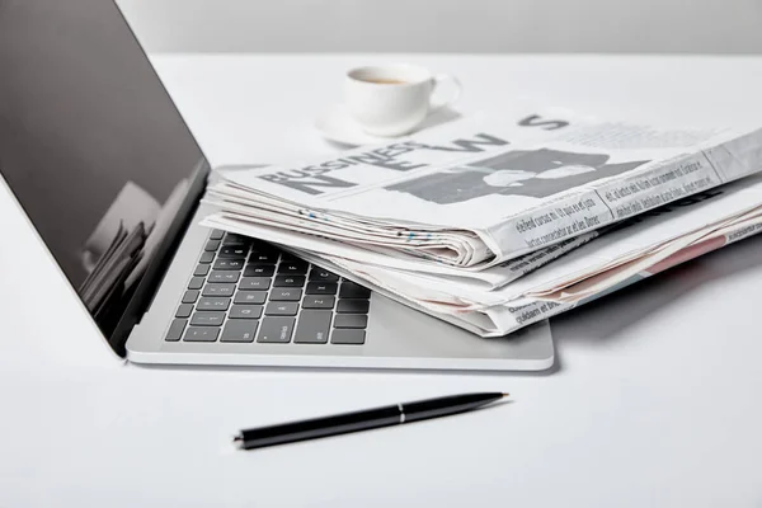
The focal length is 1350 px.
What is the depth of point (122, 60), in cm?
92.8
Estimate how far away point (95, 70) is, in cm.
88.6
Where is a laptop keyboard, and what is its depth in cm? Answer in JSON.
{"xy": [267, 299], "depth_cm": 79.3}
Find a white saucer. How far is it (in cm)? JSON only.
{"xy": [357, 136], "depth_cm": 107.9}
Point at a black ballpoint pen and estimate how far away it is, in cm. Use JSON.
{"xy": [362, 421], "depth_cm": 70.0}
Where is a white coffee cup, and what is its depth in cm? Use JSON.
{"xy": [394, 97], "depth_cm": 106.2}
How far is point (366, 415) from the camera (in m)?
0.701
